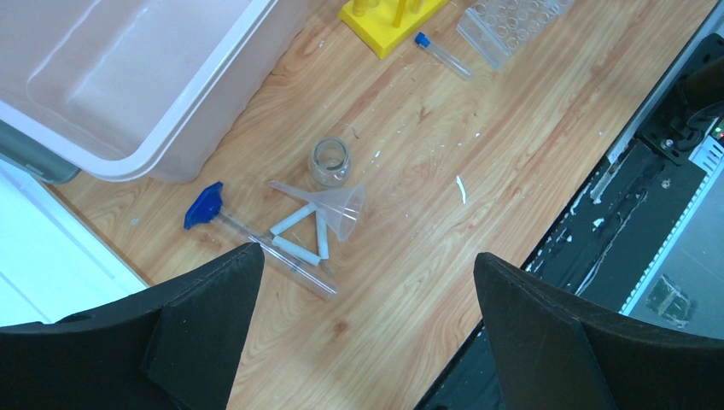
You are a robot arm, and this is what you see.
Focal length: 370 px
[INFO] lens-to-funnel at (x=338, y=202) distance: 39.3 cm
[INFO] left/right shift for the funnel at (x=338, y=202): Left by 3.4 cm
